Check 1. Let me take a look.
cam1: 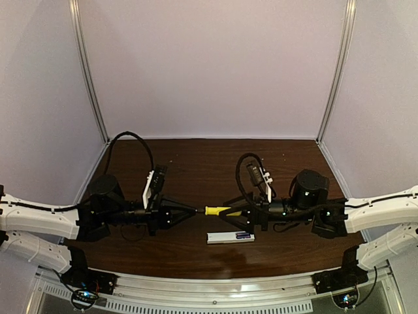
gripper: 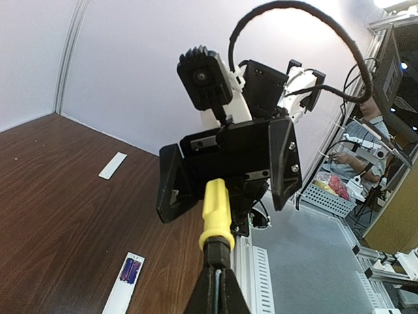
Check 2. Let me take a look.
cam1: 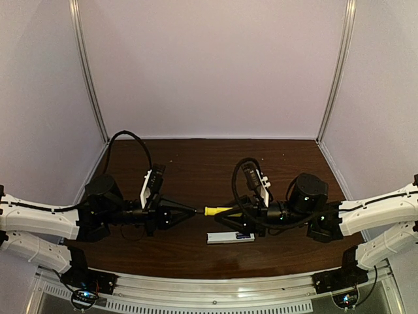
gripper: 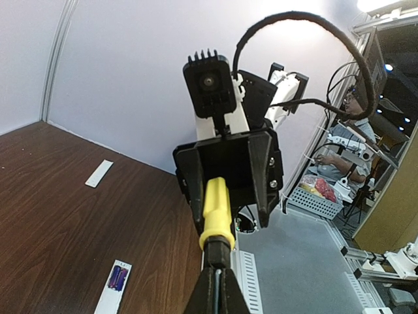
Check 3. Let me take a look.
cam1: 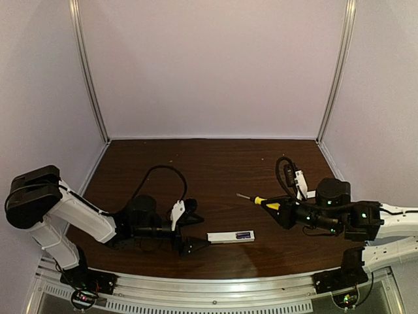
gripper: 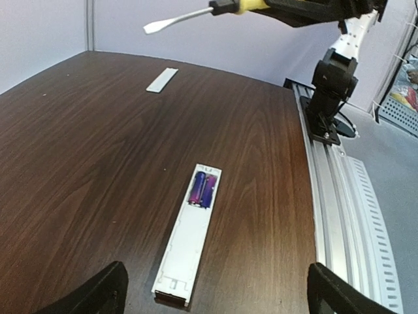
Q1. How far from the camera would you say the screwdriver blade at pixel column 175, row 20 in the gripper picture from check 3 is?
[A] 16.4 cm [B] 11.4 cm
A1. B

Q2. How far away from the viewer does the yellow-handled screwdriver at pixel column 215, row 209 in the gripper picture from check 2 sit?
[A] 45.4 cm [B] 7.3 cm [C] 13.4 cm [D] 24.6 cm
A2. C

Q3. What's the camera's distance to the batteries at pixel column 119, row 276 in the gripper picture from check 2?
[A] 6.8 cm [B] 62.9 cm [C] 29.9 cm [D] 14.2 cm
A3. C

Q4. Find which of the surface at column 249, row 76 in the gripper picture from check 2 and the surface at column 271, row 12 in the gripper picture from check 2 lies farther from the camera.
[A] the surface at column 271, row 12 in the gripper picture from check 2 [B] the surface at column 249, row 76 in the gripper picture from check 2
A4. A

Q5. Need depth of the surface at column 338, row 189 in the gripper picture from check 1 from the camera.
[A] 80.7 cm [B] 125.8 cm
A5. A

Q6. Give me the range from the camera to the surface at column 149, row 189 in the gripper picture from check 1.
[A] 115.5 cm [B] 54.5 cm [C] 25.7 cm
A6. B

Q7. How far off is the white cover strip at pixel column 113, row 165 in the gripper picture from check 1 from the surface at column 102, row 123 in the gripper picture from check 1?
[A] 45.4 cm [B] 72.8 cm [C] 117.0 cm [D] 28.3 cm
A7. D

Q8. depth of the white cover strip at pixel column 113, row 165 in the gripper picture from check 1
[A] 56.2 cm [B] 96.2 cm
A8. A

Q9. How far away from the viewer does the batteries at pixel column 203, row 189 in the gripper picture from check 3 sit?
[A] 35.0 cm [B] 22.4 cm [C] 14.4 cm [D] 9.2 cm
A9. B

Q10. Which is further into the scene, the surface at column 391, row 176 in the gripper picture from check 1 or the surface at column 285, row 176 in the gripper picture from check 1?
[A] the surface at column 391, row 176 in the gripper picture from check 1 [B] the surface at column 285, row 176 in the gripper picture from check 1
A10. A

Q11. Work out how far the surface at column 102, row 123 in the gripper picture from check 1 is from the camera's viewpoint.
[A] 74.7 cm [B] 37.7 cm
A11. A

